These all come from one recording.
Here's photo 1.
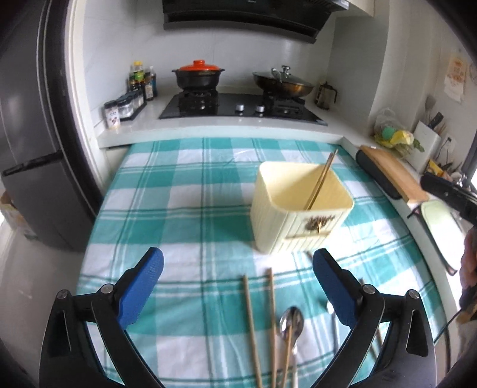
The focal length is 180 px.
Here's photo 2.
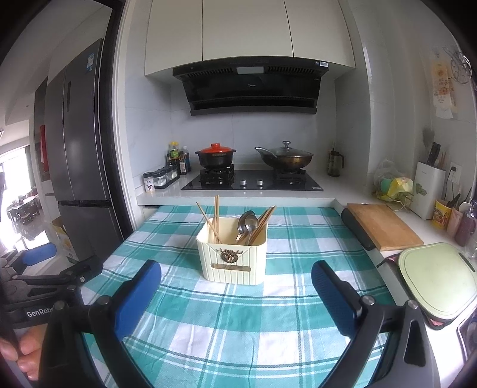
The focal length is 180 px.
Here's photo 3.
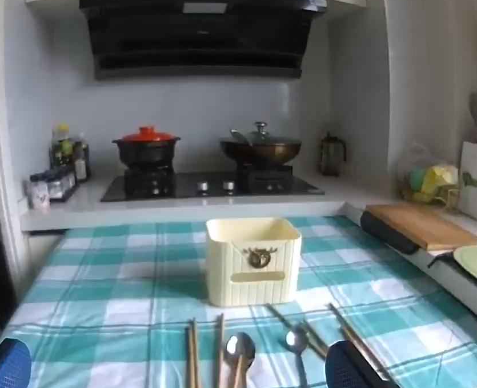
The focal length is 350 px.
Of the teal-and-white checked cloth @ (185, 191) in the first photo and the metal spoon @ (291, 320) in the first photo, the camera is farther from the teal-and-white checked cloth.
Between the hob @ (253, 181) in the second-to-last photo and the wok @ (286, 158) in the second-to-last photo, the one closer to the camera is the wok.
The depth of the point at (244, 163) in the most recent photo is 1322mm.
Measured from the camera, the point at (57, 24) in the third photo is 1305mm away.
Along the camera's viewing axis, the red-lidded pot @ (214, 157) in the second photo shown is 1028mm out.
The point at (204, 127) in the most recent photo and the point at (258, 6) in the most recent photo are 607mm apart.
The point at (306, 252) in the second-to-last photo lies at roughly 535mm from the camera.
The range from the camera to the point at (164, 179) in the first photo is 471mm.
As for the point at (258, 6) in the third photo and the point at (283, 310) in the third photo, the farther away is the point at (258, 6) in the third photo.
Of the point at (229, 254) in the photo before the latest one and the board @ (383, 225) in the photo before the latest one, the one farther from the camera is the board @ (383, 225) in the photo before the latest one.
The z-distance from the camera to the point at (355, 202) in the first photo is 469mm.
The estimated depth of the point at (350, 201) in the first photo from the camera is 288mm.
